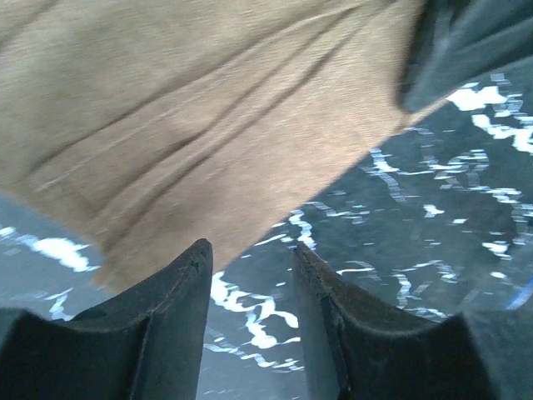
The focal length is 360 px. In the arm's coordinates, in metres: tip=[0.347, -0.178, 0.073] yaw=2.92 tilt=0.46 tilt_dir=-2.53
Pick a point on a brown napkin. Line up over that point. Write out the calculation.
Brown napkin: at (160, 117)
Where the gripper would land: (221, 190)
Error right in the picture: about -0.026 m
Error up in the picture: about 0.041 m
Picture right, in the arm's axes = (cos(yaw), sin(yaw)) = (cos(2.92), sin(2.92)) = (-0.976, 0.220)
Picture up, in the arm's axes = (-sin(yaw), cos(yaw)) = (-0.220, -0.976)
Move = error right * picture right + error up * picture up = -0.026 * (-0.976, 0.220) + 0.041 * (-0.220, -0.976) = (0.016, -0.046) m
New position = tip + move = (0.347, -0.178) + (0.016, -0.046) = (0.363, -0.224) m
Distance to move = sqrt(0.016^2 + (-0.046)^2) = 0.049 m
Already lined up (within 0.02 m)? 0.049 >= 0.02, so no
